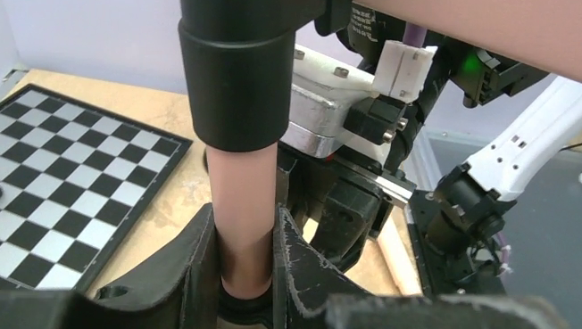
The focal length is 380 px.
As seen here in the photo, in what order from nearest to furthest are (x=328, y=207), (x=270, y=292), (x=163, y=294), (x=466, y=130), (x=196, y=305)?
1. (x=163, y=294)
2. (x=196, y=305)
3. (x=270, y=292)
4. (x=328, y=207)
5. (x=466, y=130)

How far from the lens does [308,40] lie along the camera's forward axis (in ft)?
2.191

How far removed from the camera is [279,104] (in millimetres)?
93

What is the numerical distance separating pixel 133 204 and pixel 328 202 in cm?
40.7

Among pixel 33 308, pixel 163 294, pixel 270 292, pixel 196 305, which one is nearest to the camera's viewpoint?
pixel 33 308

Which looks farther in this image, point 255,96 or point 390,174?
point 390,174

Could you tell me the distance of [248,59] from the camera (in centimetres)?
8.0

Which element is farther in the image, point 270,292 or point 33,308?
point 270,292

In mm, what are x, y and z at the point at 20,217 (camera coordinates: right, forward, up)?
(-346, 467, -67)

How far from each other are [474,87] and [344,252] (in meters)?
0.138

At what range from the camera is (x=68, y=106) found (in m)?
0.618

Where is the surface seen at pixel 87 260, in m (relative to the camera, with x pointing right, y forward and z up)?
(-0.246, 0.449, -0.116)

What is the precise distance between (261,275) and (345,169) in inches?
3.07

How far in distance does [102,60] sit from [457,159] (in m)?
0.718

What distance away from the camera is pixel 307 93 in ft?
0.465

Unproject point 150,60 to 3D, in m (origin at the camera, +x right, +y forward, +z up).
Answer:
(-0.268, 0.705, 0.198)

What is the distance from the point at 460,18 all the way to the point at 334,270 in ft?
0.217

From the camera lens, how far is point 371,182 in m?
0.186

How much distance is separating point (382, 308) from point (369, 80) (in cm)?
12.4

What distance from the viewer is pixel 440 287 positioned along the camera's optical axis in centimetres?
54.8

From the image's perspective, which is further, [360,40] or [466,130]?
[466,130]

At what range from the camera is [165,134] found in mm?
625

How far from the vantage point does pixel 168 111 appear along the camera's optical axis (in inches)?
27.27
